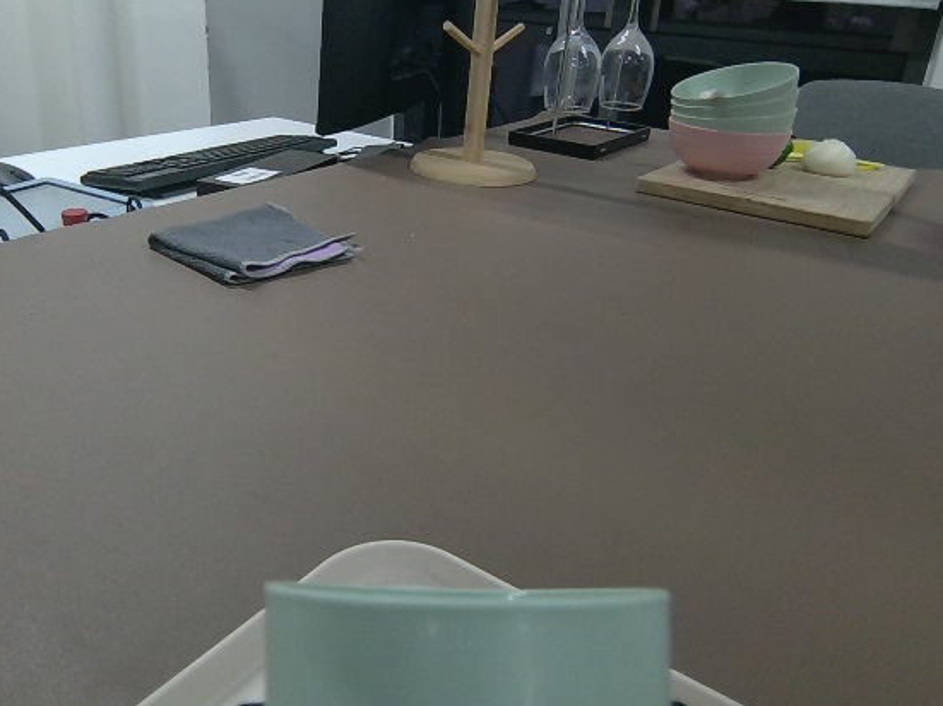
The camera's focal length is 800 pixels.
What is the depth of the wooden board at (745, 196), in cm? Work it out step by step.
Actual span ≈ 25.3 cm
Endpoints: (649, 193), (895, 202)
Span in pixels = √((895 - 649)² + (202 - 193)²) = 246 px
Depth = focal length · actual span / span in pixels = 800 · 25.3 / 246 = 82.3 cm
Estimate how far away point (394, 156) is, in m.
1.012
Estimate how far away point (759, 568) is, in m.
0.320
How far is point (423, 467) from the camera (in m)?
0.376
